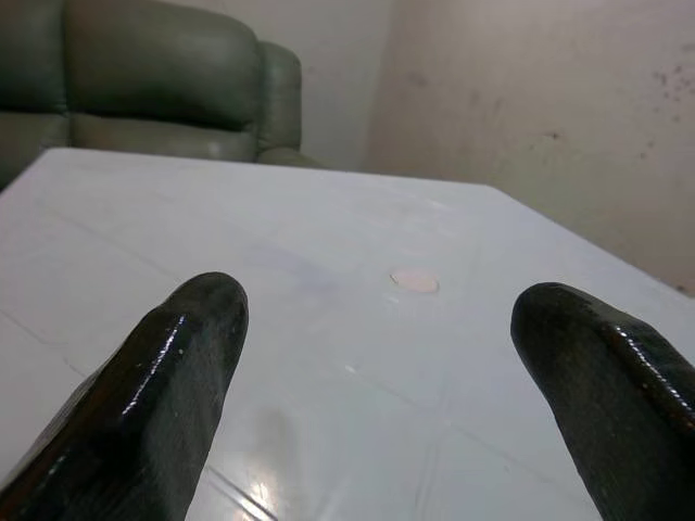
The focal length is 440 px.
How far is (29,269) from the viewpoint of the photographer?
1.110 ft

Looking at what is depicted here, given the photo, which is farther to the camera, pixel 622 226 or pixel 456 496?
pixel 622 226

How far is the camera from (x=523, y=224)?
30.23 inches

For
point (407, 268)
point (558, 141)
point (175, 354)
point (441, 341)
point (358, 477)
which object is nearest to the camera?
point (175, 354)

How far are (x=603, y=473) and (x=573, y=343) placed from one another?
22 mm

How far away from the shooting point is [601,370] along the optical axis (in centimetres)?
7.4

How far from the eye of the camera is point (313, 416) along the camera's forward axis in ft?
0.83

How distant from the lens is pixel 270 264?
42.6cm

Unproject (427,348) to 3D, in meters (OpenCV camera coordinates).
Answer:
(0.056, 0.069, 0.342)

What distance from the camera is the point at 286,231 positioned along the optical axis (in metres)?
0.51

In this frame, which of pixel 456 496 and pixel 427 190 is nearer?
pixel 456 496

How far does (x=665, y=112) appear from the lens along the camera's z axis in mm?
834

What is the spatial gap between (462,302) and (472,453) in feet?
0.63

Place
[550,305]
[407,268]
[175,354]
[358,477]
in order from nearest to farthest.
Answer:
[175,354], [550,305], [358,477], [407,268]

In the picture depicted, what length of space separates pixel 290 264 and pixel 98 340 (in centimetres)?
19.1

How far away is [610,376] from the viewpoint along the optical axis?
0.07m

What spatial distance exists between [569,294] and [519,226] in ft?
2.34

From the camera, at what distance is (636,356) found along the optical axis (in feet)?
0.22

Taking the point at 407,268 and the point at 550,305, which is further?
the point at 407,268

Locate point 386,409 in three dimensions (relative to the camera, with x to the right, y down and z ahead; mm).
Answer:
(19, 91, 270)

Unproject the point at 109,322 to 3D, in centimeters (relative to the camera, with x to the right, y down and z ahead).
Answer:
(-16.5, 4.2, 29.7)

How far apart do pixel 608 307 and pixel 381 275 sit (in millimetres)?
368

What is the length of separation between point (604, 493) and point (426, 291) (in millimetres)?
361
